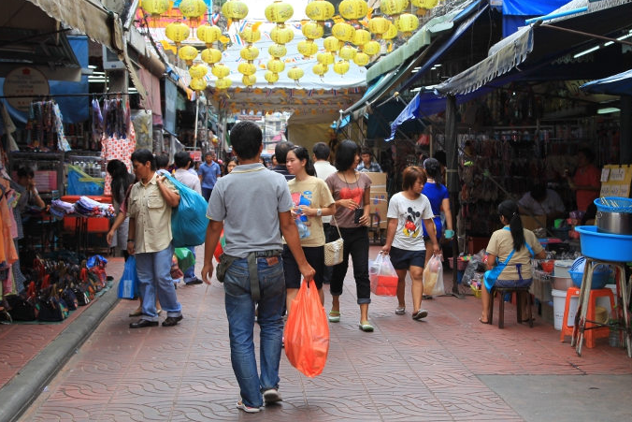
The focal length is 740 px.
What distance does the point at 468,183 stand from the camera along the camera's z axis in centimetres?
1265

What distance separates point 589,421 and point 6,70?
865 cm

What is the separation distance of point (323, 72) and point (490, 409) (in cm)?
1425

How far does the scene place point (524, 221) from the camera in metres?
11.6

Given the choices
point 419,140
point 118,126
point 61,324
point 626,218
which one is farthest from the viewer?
point 419,140

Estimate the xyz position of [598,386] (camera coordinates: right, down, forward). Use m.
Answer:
(2.22, 1.38, 5.77)

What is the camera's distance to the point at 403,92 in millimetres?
16969

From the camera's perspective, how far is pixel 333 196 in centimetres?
797

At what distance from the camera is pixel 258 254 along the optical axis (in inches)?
204

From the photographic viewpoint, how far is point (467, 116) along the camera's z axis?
13.8 meters

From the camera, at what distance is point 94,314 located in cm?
863

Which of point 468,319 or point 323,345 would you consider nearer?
point 323,345

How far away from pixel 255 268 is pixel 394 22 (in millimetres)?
10378

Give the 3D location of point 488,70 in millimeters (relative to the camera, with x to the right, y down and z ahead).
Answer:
(1847, -1500, 7805)

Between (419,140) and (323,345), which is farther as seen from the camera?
(419,140)

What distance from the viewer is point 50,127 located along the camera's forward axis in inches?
428

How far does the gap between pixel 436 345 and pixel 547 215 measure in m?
4.60

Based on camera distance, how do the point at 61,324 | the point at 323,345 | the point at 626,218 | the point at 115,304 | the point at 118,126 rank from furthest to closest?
the point at 118,126 > the point at 115,304 > the point at 61,324 > the point at 626,218 > the point at 323,345

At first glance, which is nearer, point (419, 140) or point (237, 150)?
point (237, 150)

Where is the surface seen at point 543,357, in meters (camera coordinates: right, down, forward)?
(2.09, 1.35, 6.76)

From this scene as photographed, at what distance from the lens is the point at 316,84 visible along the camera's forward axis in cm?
2179

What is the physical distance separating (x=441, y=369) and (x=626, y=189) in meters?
3.83

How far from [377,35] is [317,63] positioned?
473 centimetres
